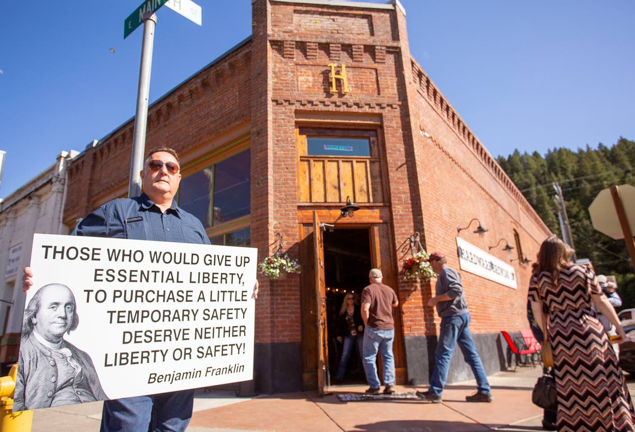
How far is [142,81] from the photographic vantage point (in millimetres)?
3576

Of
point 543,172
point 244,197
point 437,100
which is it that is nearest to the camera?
point 244,197

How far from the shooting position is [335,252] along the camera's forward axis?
11367 mm

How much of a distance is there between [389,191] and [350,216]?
1033mm

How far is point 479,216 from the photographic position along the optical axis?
11344 millimetres

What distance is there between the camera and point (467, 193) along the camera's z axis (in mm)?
10836

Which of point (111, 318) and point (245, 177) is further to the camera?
point (245, 177)

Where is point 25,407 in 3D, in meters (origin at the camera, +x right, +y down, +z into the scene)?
(-1.26, 0.82, 1.61)

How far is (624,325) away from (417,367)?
8188mm

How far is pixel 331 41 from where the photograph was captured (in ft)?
27.5

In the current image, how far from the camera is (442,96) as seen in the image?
1055 centimetres

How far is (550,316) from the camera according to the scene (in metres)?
3.38

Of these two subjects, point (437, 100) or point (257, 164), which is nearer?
point (257, 164)

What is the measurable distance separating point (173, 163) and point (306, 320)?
4825 mm

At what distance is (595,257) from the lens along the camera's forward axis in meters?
50.8

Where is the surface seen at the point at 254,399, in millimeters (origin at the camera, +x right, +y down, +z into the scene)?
(-983, 2845, 5801)

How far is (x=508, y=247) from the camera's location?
43.1ft

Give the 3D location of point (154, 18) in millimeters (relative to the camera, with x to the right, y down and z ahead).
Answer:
(-1659, -2010, 3807)

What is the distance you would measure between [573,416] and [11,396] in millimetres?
4163

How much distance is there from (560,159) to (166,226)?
256ft

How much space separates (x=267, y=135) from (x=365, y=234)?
4.74 meters

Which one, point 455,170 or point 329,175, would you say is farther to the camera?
point 455,170

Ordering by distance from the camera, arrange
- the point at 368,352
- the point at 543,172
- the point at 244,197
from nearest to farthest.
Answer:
the point at 368,352, the point at 244,197, the point at 543,172
